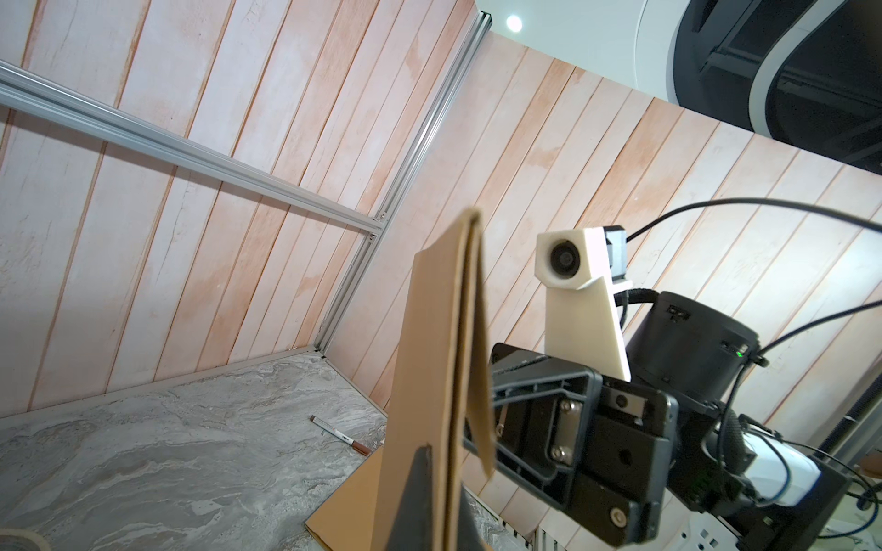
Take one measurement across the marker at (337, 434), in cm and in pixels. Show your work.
True size ≈ 13.9 cm
Edges: (309, 418), (369, 453)
Size in the image = sqrt((369 - 309)^2 + (453 - 418)^2) = 69 px
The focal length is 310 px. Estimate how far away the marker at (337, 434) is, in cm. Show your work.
Distance = focal length * true size / size in the image = 310 * 13.9 / 69 = 62.4 cm
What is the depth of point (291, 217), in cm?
63.3
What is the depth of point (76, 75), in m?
0.317
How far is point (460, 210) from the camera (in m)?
0.817
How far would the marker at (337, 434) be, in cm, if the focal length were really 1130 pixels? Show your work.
Distance = focal length * true size / size in the image = 1130 * 13.9 / 69 = 227.6 cm
